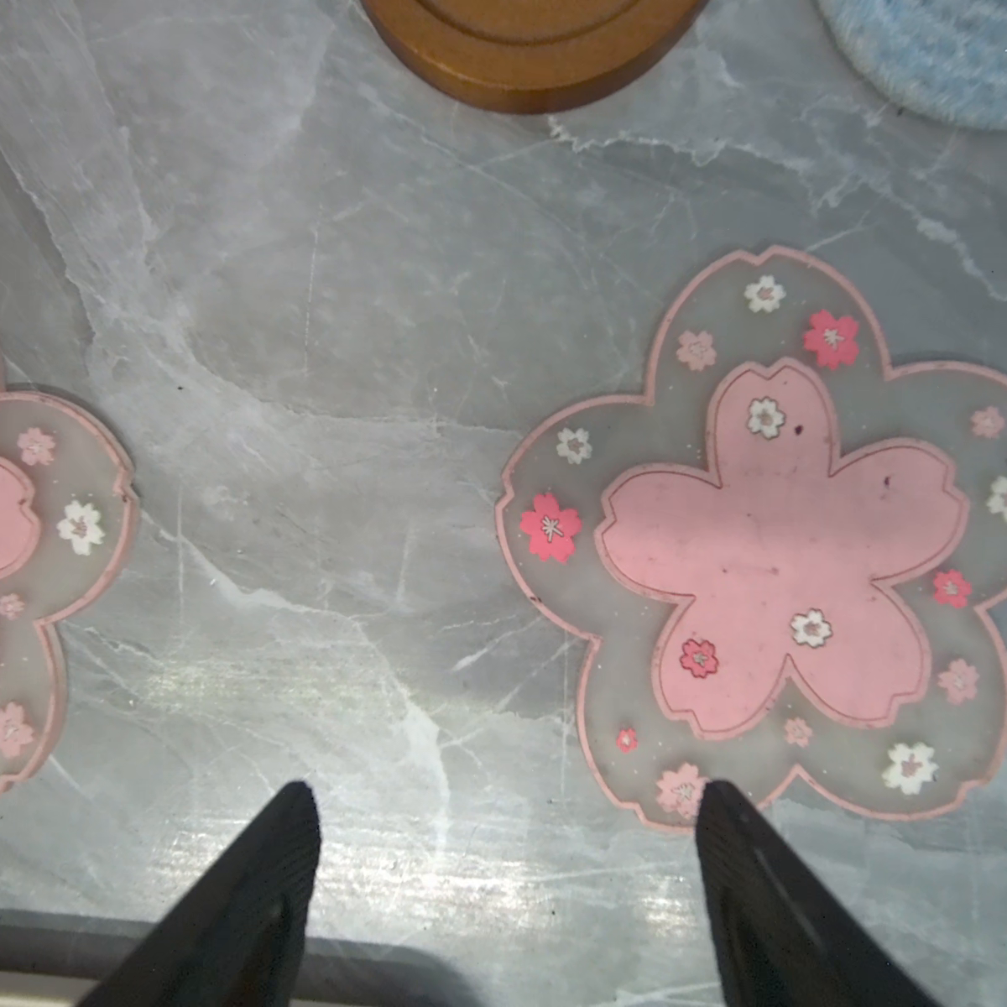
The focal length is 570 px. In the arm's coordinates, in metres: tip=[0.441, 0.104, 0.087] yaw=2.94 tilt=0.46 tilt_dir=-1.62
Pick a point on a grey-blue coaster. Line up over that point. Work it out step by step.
Grey-blue coaster: pixel (987, 65)
Spot straight below the gripper: (518, 668)
Offset right in the image ≈ 0.125 m
Offset up in the image ≈ 0.154 m
Image right, in the arm's axes = (cos(yaw), sin(yaw)) = (cos(2.94), sin(2.94)) = (-0.980, 0.200)
Image up, in the arm's axes = (-sin(yaw), cos(yaw)) = (-0.200, -0.980)
Move = offset right × image right + offset up × image up = 0.125 × (-0.980, 0.200) + 0.154 × (-0.200, -0.980) = (-0.153, -0.126) m
Target = tip + move = (0.441, 0.104) + (-0.153, -0.126) = (0.288, -0.022) m
Length of the move = √((-0.153)² + (-0.126)²) = 0.198 m
Lined up to begin with (within 0.02 m)? 0.198 ≥ 0.02, so no
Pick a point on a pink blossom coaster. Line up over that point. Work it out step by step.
Pink blossom coaster: pixel (780, 526)
Spot straight below the gripper: (518, 668)
Offset right in the image ≈ 0.074 m
Offset up in the image ≈ 0.040 m
Image right, in the arm's axes = (cos(yaw), sin(yaw)) = (cos(2.94), sin(2.94)) = (-0.980, 0.200)
Image up, in the arm's axes = (-sin(yaw), cos(yaw)) = (-0.200, -0.980)
Move = offset right × image right + offset up × image up = 0.074 × (-0.980, 0.200) + 0.040 × (-0.200, -0.980) = (-0.081, -0.024) m
Target = tip + move = (0.441, 0.104) + (-0.081, -0.024) = (0.360, 0.080) m
Length of the move = √((-0.081)² + (-0.024)²) = 0.084 m
Lined up to begin with (within 0.02 m)? 0.084 ≥ 0.02, so no
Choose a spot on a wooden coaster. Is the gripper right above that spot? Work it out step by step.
Wooden coaster: pixel (528, 57)
Spot straight below the gripper: (518, 668)
Offset right in the image ≈ 0.002 m
Offset up in the image ≈ 0.158 m
Image right, in the arm's axes = (cos(yaw), sin(yaw)) = (cos(2.94), sin(2.94)) = (-0.980, 0.200)
Image up, in the arm's axes = (-sin(yaw), cos(yaw)) = (-0.200, -0.980)
Move = offset right × image right + offset up × image up = 0.002 × (-0.980, 0.200) + 0.158 × (-0.200, -0.980) = (-0.034, -0.154) m
Target = tip + move = (0.441, 0.104) + (-0.034, -0.154) = (0.407, -0.050) m
Length of the move = √((-0.034)² + (-0.154)²) = 0.158 m
Lined up (within 0.02 m)? 0.158 ≥ 0.02, so no
